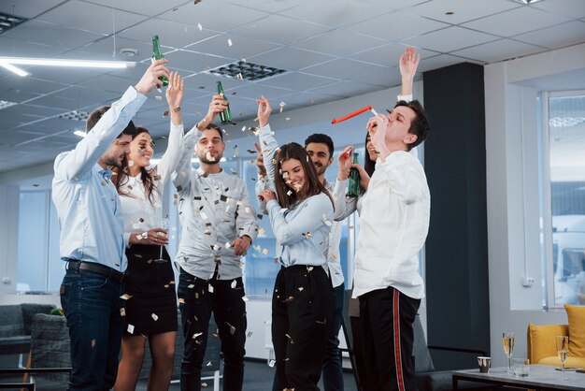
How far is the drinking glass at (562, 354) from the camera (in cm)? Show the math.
Endpoints: (563, 335), (563, 377)
Real span ≈ 23.7 cm
Apparent span = 377 - 335 = 42 px
Focal length ≈ 770 px
Distance = focal length · real span / apparent span = 770 · 23.7 / 42 = 434.5 cm
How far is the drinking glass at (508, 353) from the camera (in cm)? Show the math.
Endpoints: (508, 332), (508, 371)
Real span ≈ 22.5 cm
Apparent span = 371 - 332 = 39 px
Distance = focal length · real span / apparent span = 770 · 22.5 / 39 = 444.2 cm
